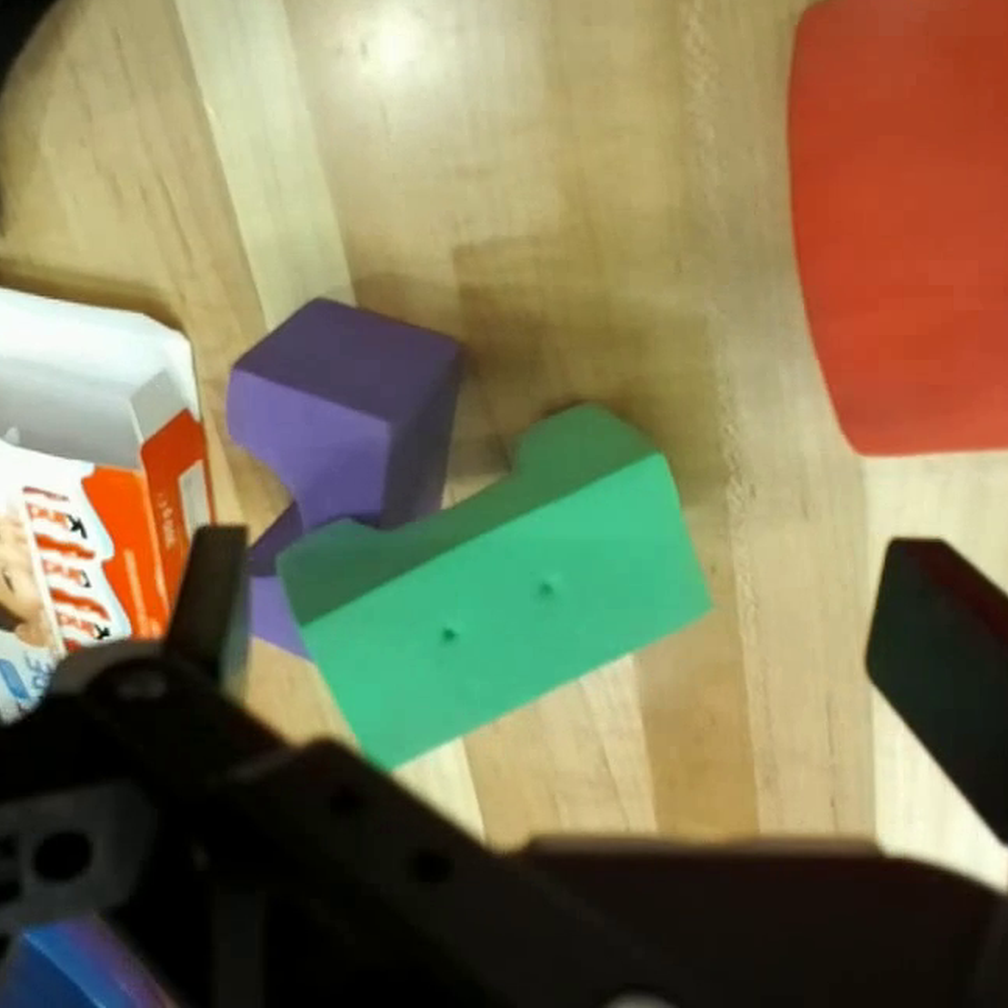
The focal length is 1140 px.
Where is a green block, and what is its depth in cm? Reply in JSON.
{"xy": [461, 608], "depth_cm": 20.7}
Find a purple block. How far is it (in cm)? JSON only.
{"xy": [345, 387], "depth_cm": 23.0}
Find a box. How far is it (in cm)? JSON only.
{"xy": [53, 382], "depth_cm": 31.4}
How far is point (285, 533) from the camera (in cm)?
26.4
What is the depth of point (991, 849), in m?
0.251
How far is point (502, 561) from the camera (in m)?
0.206
